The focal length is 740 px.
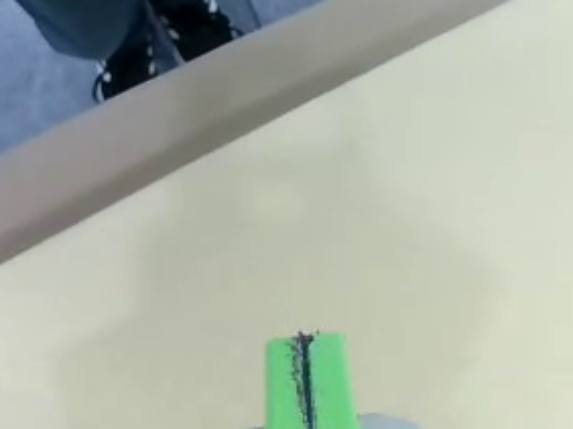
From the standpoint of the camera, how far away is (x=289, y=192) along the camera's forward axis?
22.8 centimetres

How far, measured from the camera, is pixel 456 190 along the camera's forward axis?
23.4cm

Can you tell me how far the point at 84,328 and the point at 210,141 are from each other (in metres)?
0.145

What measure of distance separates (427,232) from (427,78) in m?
0.050

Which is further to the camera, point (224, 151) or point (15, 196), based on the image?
point (15, 196)

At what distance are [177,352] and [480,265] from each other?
0.101m

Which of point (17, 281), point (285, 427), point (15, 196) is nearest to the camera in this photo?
point (285, 427)

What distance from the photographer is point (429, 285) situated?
23.3 cm

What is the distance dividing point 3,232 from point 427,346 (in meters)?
0.209

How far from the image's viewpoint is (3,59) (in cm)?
123.9

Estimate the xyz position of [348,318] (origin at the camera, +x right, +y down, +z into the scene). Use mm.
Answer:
(19, 33, 231)

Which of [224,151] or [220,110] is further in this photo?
[220,110]

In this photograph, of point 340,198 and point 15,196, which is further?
point 15,196

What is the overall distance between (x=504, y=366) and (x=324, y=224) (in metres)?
0.078

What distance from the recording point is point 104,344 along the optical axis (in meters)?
0.222

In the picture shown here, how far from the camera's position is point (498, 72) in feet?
0.771

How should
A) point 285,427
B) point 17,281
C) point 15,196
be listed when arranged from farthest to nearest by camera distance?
point 15,196
point 17,281
point 285,427

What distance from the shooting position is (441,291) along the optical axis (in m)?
0.234

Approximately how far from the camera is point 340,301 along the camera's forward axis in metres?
0.230

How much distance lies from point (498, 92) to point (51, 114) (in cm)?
113.0

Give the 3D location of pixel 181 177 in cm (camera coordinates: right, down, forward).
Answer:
(-3.2, -1.1, 22.4)

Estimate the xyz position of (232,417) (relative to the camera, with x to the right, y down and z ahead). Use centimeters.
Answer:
(-1.7, 6.4, 22.7)

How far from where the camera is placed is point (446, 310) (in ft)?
0.767
